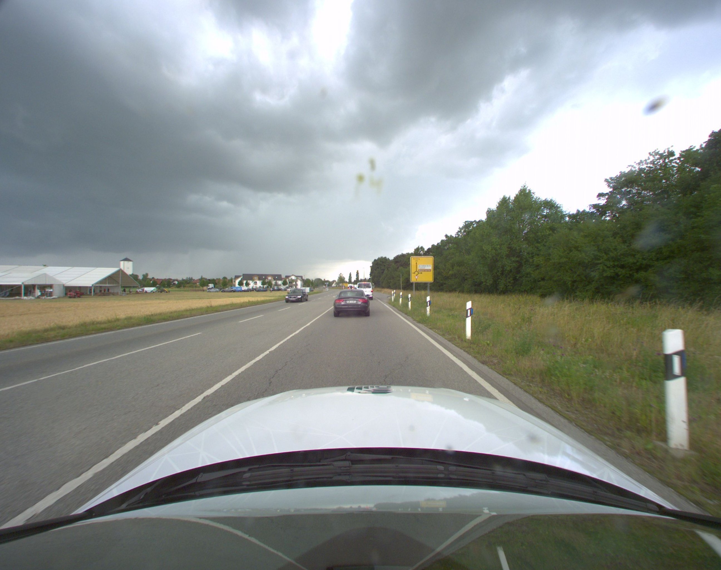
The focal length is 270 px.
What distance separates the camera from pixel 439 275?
40.1 meters

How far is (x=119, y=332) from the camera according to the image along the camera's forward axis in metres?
10.2

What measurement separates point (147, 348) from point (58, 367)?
167 centimetres

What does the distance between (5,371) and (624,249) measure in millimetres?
21562

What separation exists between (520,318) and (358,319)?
644 cm

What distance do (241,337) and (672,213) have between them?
63.1 ft

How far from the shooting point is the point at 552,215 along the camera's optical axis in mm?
23436

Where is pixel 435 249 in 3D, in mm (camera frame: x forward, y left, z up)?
(69493, -18082, 8585)

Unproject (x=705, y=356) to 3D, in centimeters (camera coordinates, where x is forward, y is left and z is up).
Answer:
(443, -558, -118)

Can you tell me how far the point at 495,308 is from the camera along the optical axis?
13.2m

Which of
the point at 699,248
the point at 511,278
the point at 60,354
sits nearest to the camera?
the point at 60,354

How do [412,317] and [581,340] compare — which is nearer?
[581,340]

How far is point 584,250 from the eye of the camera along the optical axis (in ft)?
49.1

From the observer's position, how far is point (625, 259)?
13203 mm

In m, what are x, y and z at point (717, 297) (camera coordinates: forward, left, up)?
(10.34, -13.50, -0.54)

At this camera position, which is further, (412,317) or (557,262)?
(557,262)

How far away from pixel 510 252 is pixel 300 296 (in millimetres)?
21172

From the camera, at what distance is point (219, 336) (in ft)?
28.8

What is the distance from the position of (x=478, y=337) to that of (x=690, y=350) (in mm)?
3618

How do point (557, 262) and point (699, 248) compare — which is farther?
point (557, 262)

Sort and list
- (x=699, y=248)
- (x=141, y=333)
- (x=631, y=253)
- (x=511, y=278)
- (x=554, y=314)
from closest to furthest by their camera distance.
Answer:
(x=141, y=333)
(x=554, y=314)
(x=699, y=248)
(x=631, y=253)
(x=511, y=278)

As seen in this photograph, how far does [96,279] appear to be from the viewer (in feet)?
230

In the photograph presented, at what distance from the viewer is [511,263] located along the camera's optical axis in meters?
24.6
